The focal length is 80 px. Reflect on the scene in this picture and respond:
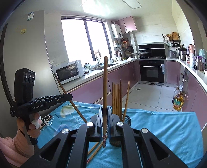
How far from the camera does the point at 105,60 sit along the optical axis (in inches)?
4.24

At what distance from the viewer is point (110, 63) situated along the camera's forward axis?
2110mm

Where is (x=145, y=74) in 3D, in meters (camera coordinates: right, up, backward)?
(1.232, 0.461, -2.106)

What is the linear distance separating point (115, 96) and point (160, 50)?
100.03 inches

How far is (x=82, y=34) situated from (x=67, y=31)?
406 mm

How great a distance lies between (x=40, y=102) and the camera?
0.115m

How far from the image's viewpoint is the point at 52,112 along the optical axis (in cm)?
52.2

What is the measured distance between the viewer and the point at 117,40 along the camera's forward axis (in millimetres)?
2213

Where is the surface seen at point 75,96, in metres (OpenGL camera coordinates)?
(-0.326, -0.084, -0.879)

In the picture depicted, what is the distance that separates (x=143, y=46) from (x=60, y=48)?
2.393m

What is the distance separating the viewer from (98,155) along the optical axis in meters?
0.209

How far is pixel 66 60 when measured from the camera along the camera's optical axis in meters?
1.268

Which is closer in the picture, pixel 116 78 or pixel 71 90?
pixel 71 90

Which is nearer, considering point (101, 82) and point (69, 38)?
point (101, 82)

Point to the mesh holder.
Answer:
[127, 118]

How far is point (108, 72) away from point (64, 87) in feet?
2.436

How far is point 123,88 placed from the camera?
171.4 cm

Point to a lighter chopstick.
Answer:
(105, 83)

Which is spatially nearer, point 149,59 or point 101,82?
point 101,82
